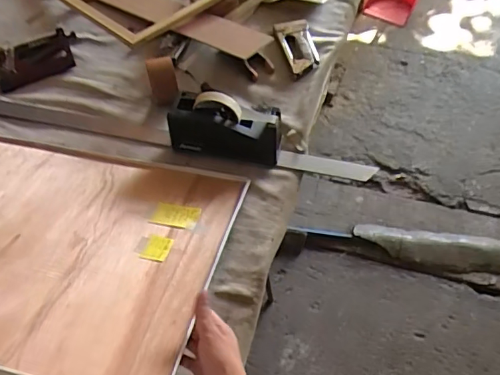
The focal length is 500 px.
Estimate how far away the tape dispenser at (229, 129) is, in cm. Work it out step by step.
Endpoints: (166, 115), (280, 135)
True span ≈ 20.9 cm
Apparent span = √((280 − 166)² + (135 − 115)²) = 116 px
Distance = focal length × true span ÷ apparent span = 500 × 20.9 ÷ 116 = 90.1 cm
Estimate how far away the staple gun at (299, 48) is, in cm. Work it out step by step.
Endpoints: (277, 23), (302, 75)
True span ≈ 12.8 cm
Apparent span = √((302 − 277)² + (75 − 23)²) = 58 px
Distance = focal length × true span ÷ apparent span = 500 × 12.8 ÷ 58 = 110.3 cm
